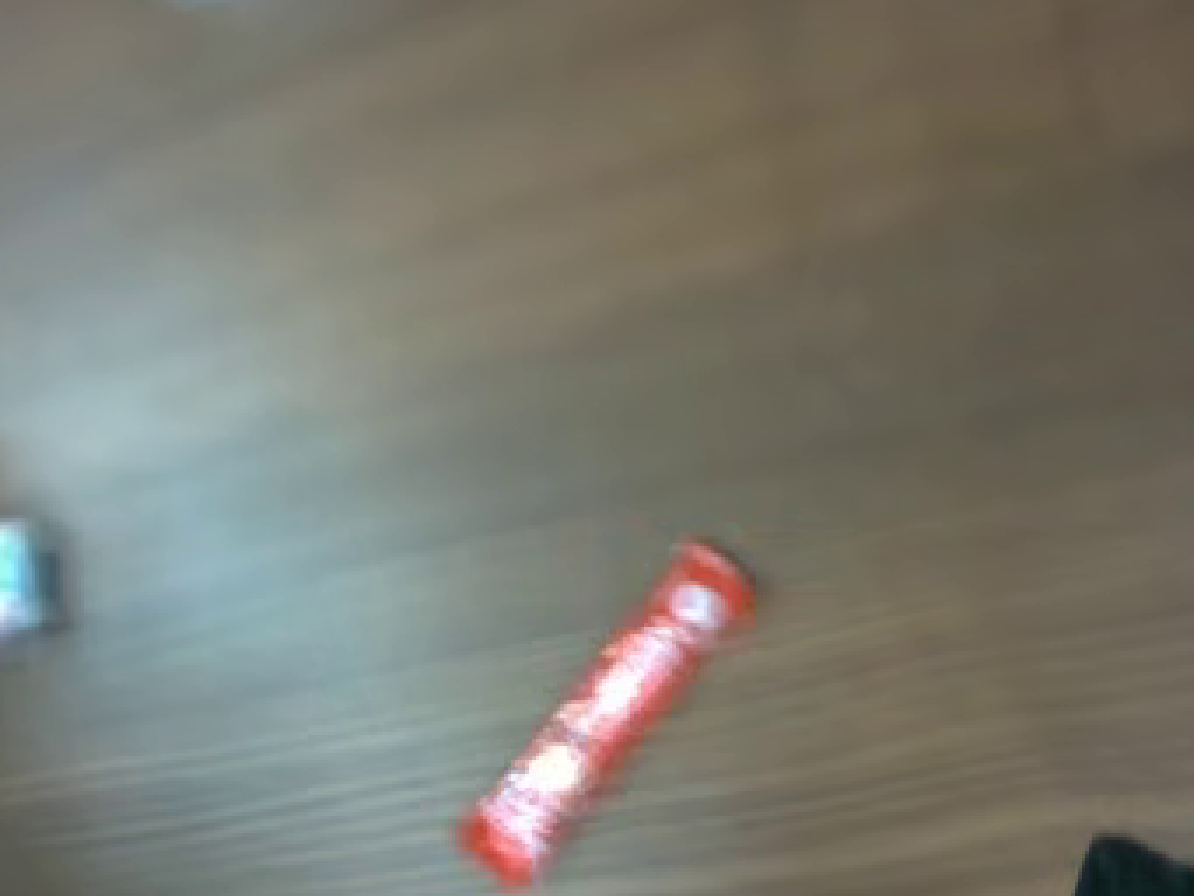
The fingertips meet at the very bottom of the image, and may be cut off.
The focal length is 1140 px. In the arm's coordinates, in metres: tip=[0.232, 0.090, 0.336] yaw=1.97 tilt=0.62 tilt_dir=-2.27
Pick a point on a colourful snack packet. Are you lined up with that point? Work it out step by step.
Colourful snack packet: at (698, 607)
Where the gripper would land if it went straight down: (816, 664)
Error right in the image: about -0.044 m
Error up in the image: about 0.021 m
Image right, in the arm's axes = (cos(yaw), sin(yaw)) = (cos(1.97), sin(1.97)) = (-0.389, 0.921)
Image up, in the arm's axes = (-sin(yaw), cos(yaw)) = (-0.921, -0.389)
Move = error right * image right + error up * image up = -0.044 * (-0.389, 0.921) + 0.021 * (-0.921, -0.389) = (-0.002, -0.049) m
Target = tip + move = (0.232, 0.090) + (-0.002, -0.049) = (0.230, 0.041) m
Distance to move = sqrt((-0.002)^2 + (-0.049)^2) = 0.049 m
Lined up (within 0.02 m)? 0.049 >= 0.02, so no
